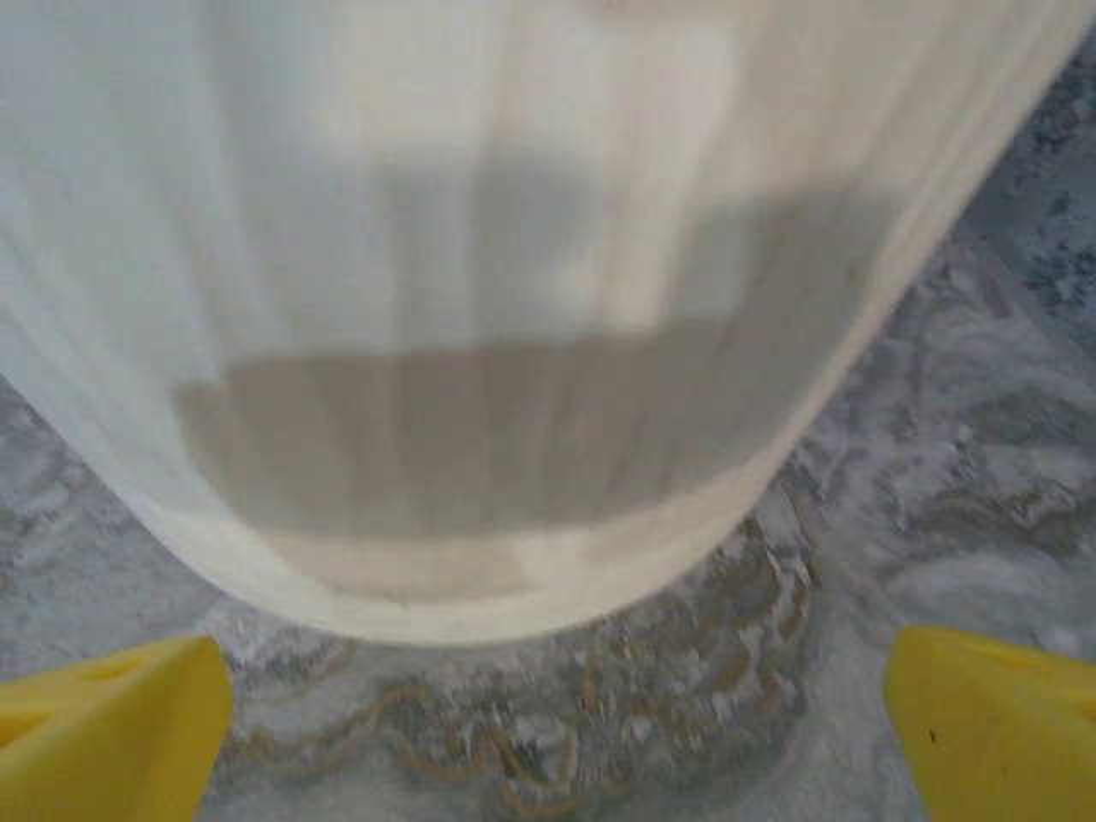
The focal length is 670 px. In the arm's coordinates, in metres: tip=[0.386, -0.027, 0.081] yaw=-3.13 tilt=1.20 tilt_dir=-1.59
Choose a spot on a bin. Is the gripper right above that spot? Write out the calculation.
Bin: at (480, 309)
Going straight down, the gripper lands at: (536, 790)
Gap right in the picture ≈ -0.012 m
Gap up in the picture ≈ 0.019 m
Picture right, in the arm's axes = (cos(yaw), sin(yaw)) = (cos(-3.13), sin(-3.13)) = (-1.000, -0.012)
Picture up, in the arm's axes = (-sin(yaw), cos(yaw)) = (0.012, -1.000)
Move = gap right * picture right + gap up * picture up = -0.012 * (-1.000, -0.012) + 0.019 * (0.012, -1.000) = (0.012, -0.019) m
Target = tip + move = (0.386, -0.027) + (0.012, -0.019) = (0.398, -0.046) m
Distance to move = sqrt(0.012^2 + (-0.019)^2) = 0.022 m
Lined up (within 0.02 m)? 0.022 >= 0.02, so no
